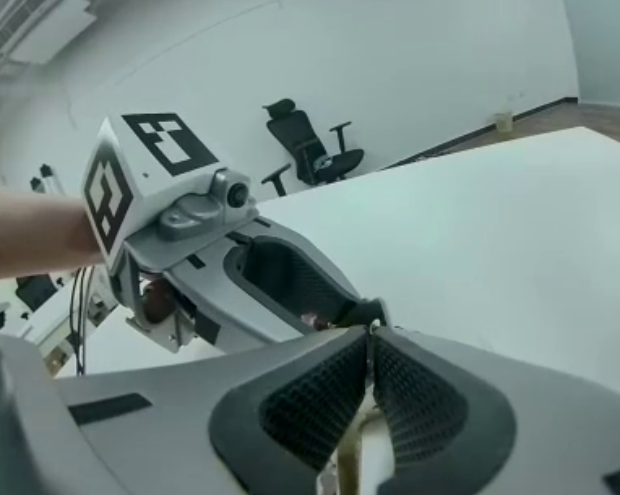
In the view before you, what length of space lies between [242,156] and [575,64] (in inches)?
194.00

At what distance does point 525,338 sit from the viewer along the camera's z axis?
11.2cm

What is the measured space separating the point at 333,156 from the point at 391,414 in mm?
2364

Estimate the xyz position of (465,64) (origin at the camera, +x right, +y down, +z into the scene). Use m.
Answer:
(1.707, -2.113, 1.940)

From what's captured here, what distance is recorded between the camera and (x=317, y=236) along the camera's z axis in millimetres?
356

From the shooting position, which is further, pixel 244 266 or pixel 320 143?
pixel 320 143

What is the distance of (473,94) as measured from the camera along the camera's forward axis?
2120 mm

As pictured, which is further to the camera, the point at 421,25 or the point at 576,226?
the point at 421,25

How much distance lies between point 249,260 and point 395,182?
1.004 ft

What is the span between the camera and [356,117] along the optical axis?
2258 mm

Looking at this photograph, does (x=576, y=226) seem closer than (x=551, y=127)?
Yes

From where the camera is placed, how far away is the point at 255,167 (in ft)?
8.057

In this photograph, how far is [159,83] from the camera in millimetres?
1992

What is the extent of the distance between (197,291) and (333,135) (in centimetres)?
251.3

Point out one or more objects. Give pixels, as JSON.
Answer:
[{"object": "clip", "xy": [346, 482]}]

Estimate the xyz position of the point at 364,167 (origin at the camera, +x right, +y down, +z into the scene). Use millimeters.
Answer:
(575, -864, 2524)

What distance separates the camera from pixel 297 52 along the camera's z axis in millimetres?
1931

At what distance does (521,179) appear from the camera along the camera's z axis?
8.84 inches
